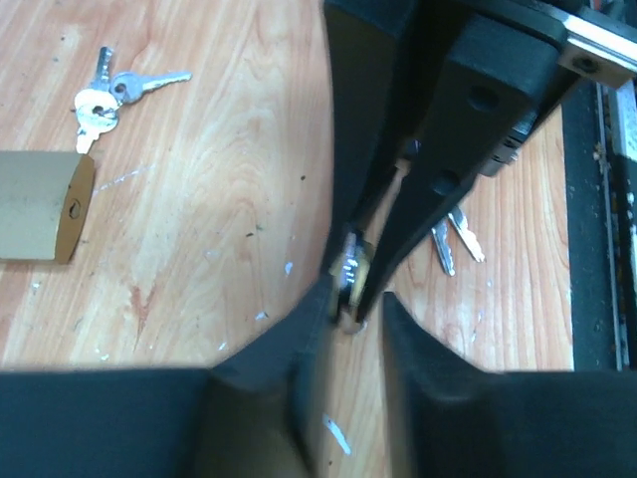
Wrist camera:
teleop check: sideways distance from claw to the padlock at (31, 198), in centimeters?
From here, 15 cm left.
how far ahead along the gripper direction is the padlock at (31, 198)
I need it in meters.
That'd be 0.06 m.
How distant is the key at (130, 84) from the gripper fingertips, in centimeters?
It's 19 cm.
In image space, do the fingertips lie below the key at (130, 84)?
Yes.
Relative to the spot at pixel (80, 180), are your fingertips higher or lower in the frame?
In the frame, the fingertips appear lower than the spot at pixel (80, 180).
